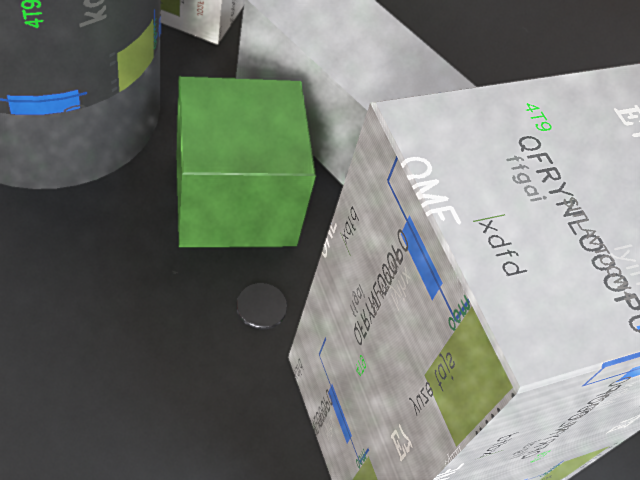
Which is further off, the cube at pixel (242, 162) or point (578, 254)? the cube at pixel (242, 162)
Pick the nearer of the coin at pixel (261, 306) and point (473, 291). point (473, 291)
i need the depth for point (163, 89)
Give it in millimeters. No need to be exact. around 323 mm
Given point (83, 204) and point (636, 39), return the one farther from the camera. point (636, 39)
